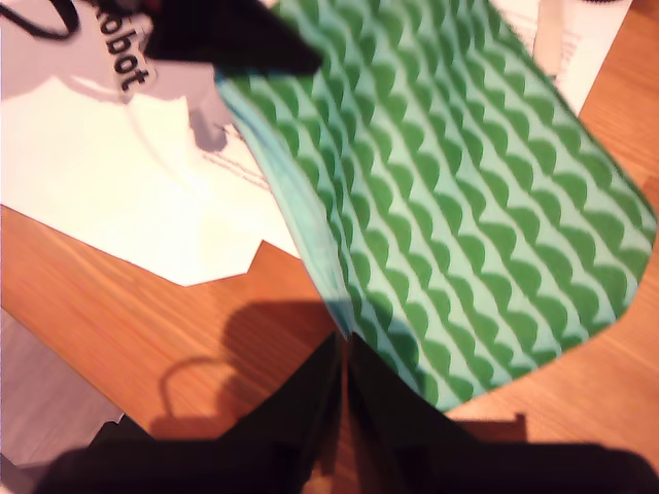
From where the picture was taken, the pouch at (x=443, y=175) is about 10 in away.
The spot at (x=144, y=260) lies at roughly 11 in from the camera.
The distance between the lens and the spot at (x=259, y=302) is 11 in.
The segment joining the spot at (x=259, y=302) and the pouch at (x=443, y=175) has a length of 5 in.
